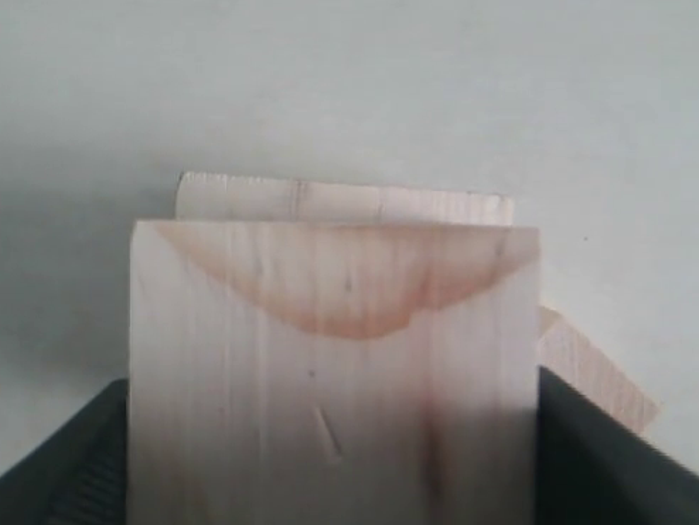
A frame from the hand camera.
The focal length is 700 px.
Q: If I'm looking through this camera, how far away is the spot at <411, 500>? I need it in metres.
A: approx. 0.105 m
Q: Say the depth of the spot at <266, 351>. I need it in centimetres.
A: approx. 10.2 cm
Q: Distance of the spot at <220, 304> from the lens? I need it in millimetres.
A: approx. 102 mm
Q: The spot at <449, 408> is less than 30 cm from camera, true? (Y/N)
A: Y
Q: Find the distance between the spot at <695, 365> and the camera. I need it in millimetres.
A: approx. 245 mm
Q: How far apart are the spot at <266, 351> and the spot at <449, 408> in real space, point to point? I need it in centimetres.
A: approx. 2.8 cm
